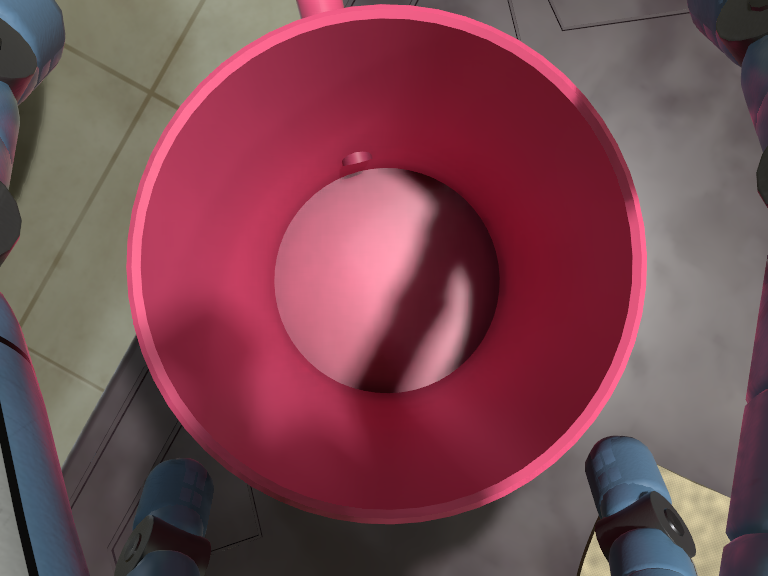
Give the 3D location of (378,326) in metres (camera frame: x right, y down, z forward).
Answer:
(-0.002, 0.015, 0.242)

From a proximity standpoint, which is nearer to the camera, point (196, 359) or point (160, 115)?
point (196, 359)

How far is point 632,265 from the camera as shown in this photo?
0.437ft

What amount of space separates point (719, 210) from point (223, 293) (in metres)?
0.19

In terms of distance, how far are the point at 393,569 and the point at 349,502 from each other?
12.9 centimetres

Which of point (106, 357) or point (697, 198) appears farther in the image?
point (106, 357)

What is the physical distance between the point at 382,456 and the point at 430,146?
103 millimetres

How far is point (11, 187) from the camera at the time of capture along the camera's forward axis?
0.67 meters

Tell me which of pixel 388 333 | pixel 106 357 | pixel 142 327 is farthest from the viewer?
pixel 106 357

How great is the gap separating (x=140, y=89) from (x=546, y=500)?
613 millimetres

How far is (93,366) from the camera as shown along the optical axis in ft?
2.19

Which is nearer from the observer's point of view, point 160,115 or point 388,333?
point 388,333

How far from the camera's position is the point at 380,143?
21.5 centimetres

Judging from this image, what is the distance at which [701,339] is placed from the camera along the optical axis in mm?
247

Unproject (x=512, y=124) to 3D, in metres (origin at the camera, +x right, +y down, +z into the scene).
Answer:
(0.033, -0.042, 0.163)

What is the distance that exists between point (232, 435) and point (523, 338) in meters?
0.10

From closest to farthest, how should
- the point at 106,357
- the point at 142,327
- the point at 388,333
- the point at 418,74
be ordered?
the point at 142,327 → the point at 418,74 → the point at 388,333 → the point at 106,357

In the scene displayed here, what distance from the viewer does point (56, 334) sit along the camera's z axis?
67.0cm

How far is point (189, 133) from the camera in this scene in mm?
138

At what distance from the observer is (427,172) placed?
0.24m

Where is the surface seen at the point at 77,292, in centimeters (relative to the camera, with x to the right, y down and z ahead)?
(-32.5, 0.5, 67.1)

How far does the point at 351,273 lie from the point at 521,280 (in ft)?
0.22

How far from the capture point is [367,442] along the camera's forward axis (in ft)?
0.58
